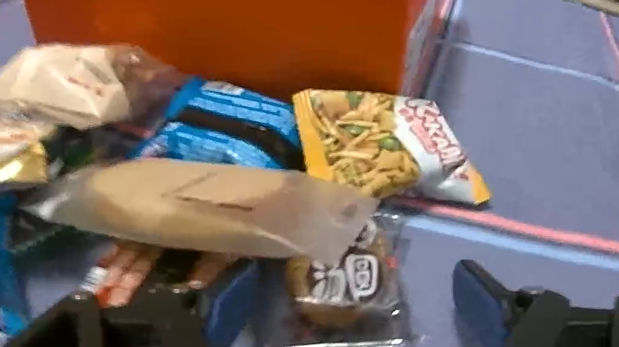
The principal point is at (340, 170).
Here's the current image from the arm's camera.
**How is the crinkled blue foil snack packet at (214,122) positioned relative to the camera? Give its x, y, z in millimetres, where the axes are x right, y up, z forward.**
(-72, 17, 212)

